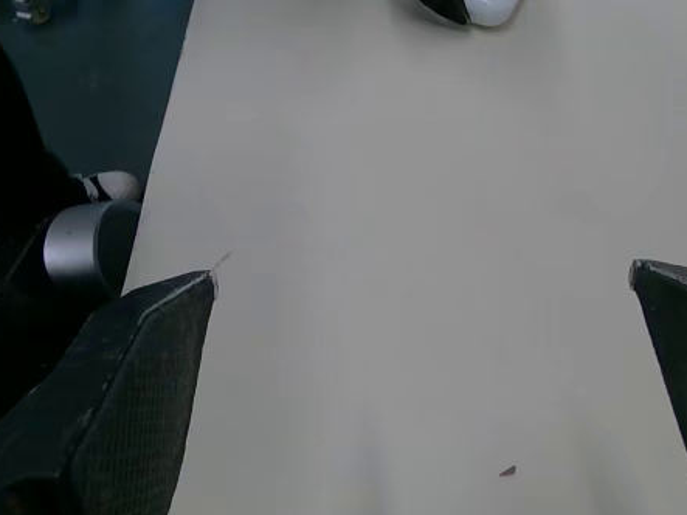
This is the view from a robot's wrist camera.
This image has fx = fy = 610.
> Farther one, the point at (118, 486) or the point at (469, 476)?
The point at (469, 476)
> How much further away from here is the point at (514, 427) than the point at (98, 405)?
16.7 cm
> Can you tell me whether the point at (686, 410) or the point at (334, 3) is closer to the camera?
The point at (686, 410)
